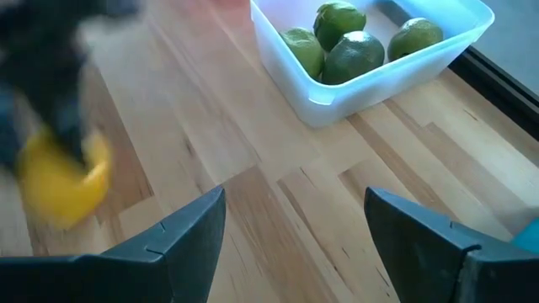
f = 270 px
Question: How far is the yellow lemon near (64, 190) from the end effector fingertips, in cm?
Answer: 16.1 cm

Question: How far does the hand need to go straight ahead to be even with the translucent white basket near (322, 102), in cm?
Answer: 10.7 cm

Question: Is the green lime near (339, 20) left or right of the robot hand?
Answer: Right

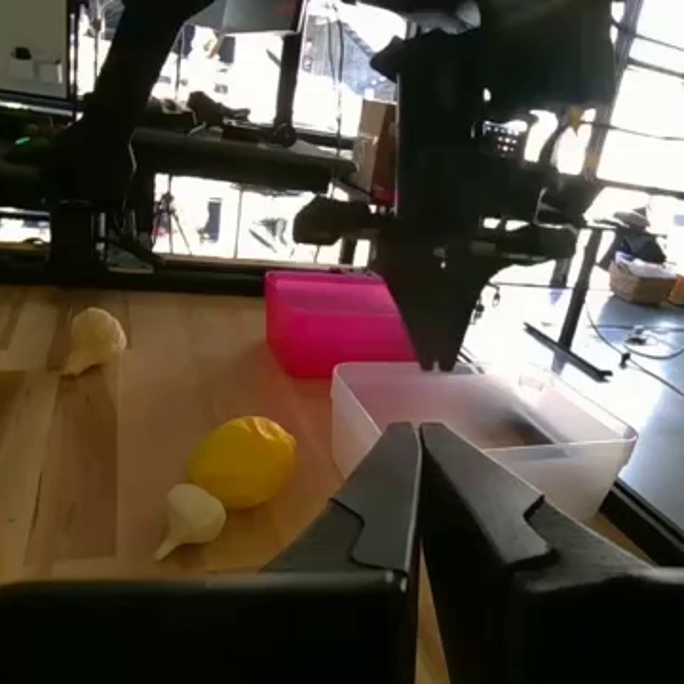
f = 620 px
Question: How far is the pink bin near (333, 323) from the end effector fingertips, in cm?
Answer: 44.3 cm

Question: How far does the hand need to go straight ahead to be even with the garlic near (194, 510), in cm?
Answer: 18.1 cm

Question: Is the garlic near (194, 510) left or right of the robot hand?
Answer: Left

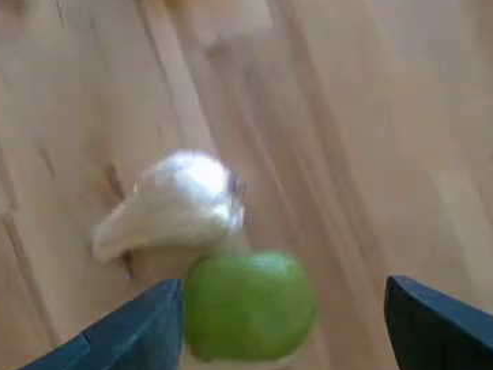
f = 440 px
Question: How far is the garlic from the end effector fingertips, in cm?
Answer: 6.3 cm

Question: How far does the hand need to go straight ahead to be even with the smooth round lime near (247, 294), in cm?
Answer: 3.8 cm

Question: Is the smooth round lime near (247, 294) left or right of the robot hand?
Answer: Left

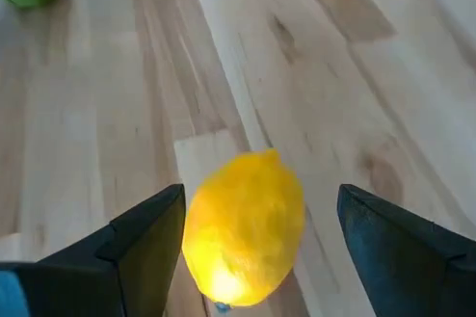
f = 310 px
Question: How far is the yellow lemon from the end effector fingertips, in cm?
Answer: 1.3 cm

